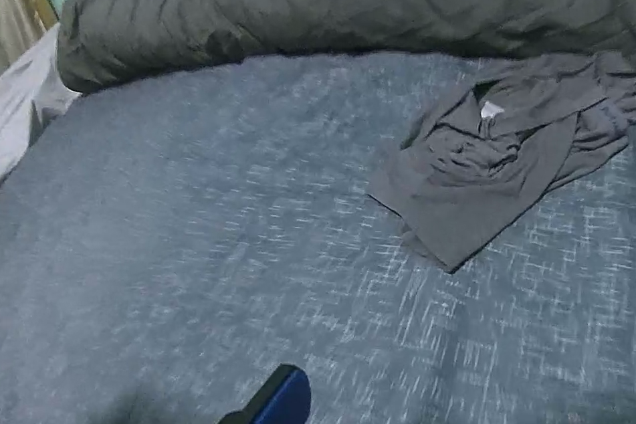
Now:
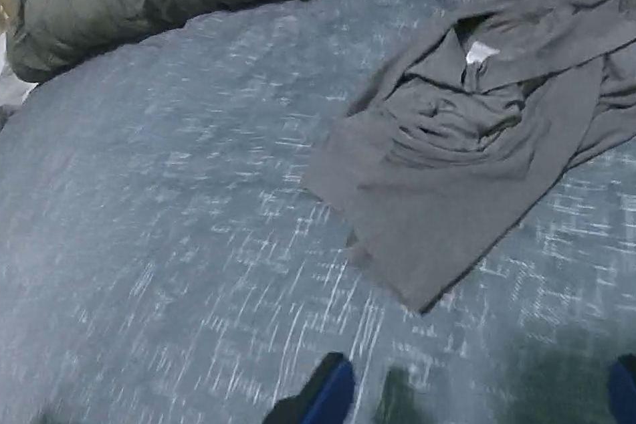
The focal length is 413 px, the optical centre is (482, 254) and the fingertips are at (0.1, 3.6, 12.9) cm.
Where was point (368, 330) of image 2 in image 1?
[416, 283]
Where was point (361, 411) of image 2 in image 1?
[410, 333]
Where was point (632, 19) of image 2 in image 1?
[601, 84]
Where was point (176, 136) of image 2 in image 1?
[253, 153]
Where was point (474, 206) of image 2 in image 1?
[486, 210]
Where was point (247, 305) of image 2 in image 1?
[328, 269]
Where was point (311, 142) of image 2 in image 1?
[370, 166]
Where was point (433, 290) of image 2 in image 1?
[459, 259]
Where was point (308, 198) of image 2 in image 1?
[372, 203]
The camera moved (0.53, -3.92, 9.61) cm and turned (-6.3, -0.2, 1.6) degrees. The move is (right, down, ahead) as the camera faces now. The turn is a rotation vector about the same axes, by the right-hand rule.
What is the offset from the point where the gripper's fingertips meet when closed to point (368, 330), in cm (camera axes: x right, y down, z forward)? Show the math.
In image 1: (416, 283)
Lens distortion: small
Without the rotation = (416, 283) rotated by (6.3, 0.2, -1.6) degrees = (418, 239)
Disparity in y = 239 − 330 = -91 px
Pixels from centre = 239 − 254 = -15 px
Depth = (focal length × move down − pixels from centre × move ahead) / disparity = (413 × (-3.92) − (-15) × 9.61) / (-91) = (-1618.96 − (-144.15)) / (-91) = -1474.81 / (-91) = 16.2 cm
Right of the camera ≈ -4.7 cm
Down from the camera ≈ 3.1 cm
From the fingertips = (right, down, depth) − fingertips = (-4.7, 3.1, 16.2) − (0.1, 3.6, 12.9) = (-4.8, -0.5, 3.3) cm
Would the fingertips close on that exact spot? no
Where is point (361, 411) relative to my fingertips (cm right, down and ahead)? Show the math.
In image 1: (410, 333)
Lens distortion: too large to triangulate
Depth by eye ≈ 14.6 cm
Right of the camera ≈ -4.7 cm
Down from the camera ≈ 6.0 cm
From the fingertips = (right, down, depth) − fingertips = (-4.7, 6.0, 14.6) − (0.1, 3.6, 12.9) = (-4.8, 2.4, 1.7) cm
Would the fingertips close on that exact spot? no
